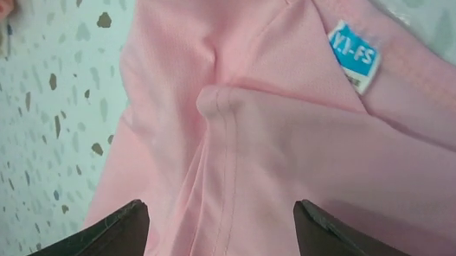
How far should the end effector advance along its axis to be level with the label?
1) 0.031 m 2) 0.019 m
1) 0.031 m
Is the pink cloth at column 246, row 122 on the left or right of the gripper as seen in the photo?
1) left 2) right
2) right
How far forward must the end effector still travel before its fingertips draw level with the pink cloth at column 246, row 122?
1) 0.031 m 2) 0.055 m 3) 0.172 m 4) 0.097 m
1) 0.031 m
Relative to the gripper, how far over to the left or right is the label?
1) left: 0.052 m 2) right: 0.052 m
2) right: 0.052 m
